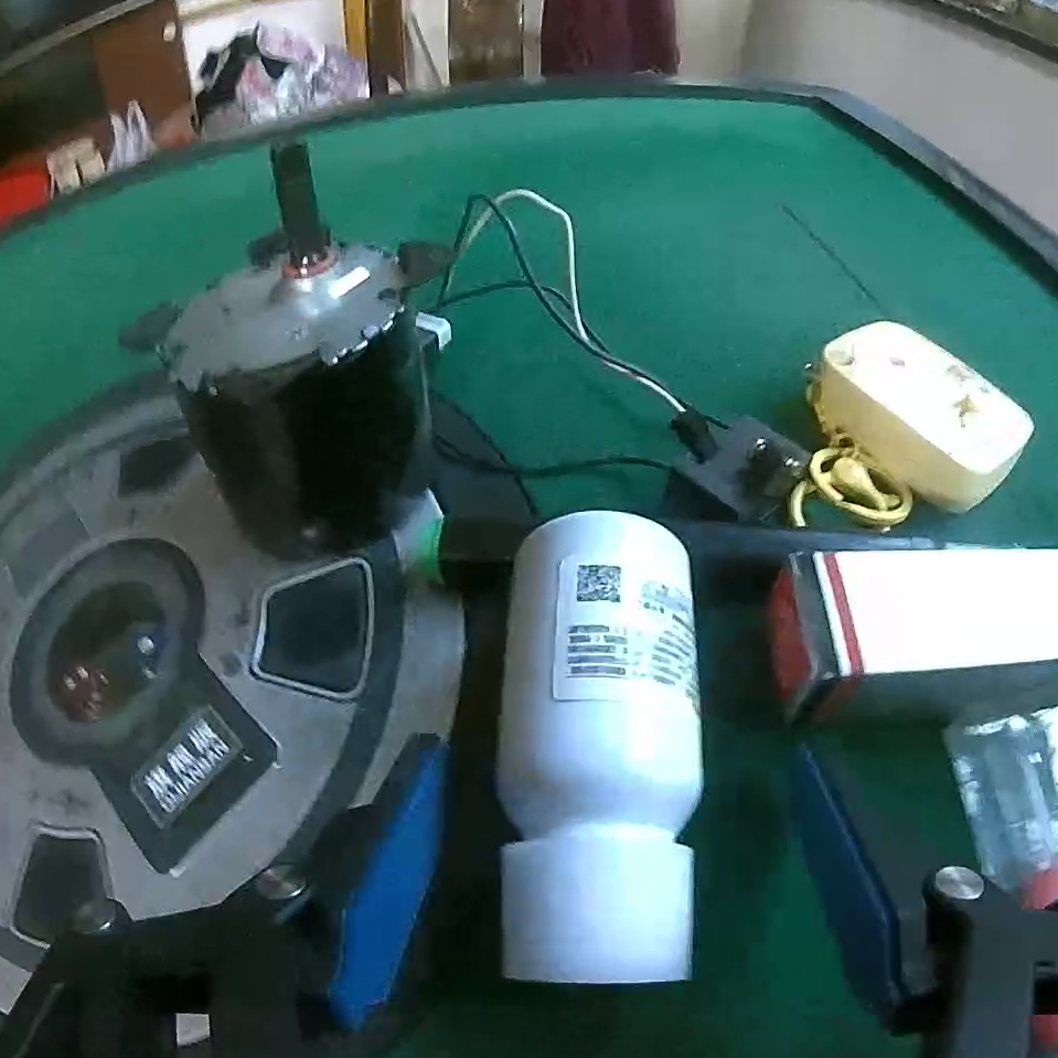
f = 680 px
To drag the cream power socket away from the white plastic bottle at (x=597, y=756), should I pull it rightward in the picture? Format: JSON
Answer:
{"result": "yes"}
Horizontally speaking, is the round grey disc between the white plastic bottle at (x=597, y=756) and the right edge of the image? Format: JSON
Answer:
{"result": "no"}
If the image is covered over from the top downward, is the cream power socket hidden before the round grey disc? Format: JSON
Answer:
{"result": "yes"}
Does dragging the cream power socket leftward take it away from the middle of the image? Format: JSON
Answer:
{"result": "no"}
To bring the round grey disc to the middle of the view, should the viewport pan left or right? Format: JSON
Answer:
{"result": "left"}
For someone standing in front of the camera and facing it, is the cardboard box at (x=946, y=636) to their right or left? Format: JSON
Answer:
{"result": "left"}
